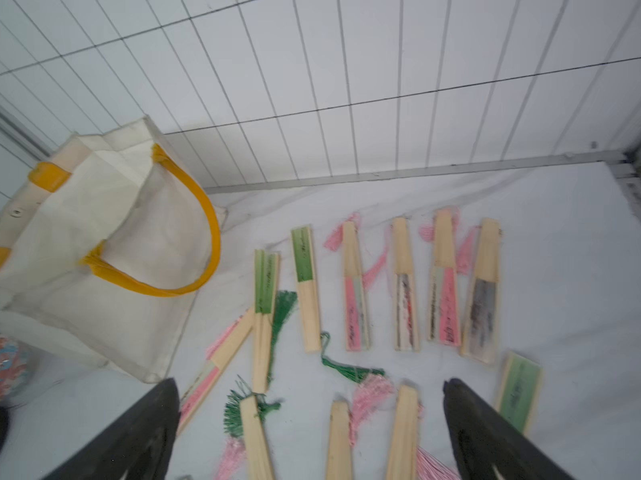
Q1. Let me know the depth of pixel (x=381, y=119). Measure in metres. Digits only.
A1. 0.465

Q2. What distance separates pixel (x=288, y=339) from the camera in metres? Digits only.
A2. 0.412

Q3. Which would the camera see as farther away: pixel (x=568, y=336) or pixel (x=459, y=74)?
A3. pixel (x=459, y=74)

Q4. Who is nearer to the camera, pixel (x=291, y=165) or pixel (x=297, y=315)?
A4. pixel (x=297, y=315)

